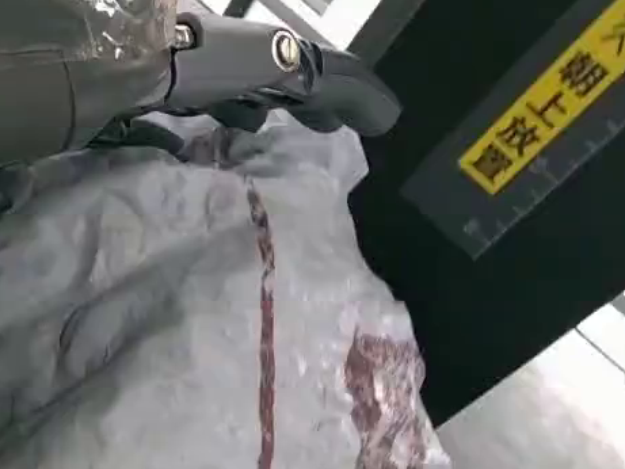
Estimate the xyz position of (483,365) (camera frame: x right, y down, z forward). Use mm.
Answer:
(81, 63, 284)

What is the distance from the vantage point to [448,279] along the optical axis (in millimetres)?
281

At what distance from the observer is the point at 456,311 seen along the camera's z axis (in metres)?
0.28

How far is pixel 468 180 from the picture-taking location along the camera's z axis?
26.5cm

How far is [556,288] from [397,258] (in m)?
0.07

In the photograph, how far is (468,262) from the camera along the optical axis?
27.4 centimetres

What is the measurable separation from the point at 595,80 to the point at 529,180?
0.147ft

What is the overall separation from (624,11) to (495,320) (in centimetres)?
13.5

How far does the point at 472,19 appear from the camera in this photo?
0.814 feet

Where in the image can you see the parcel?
[213, 407]

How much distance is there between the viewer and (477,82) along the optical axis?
0.25 meters

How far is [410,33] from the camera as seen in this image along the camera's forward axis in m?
0.26

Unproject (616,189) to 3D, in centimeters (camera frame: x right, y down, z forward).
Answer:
(12.0, -1.8, 24.5)

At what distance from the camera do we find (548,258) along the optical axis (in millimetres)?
262
